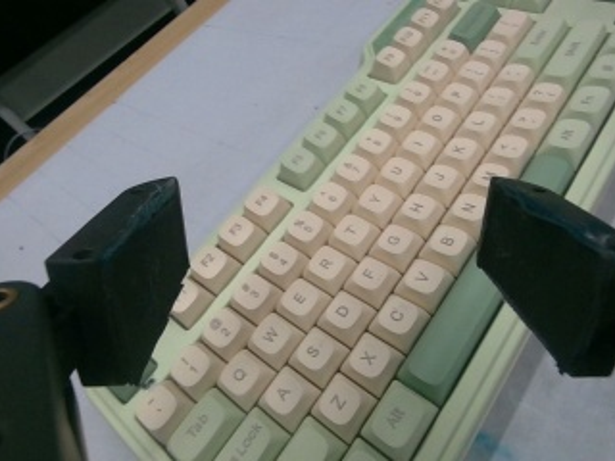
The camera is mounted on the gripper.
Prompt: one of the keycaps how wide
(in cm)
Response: 1.7 cm.

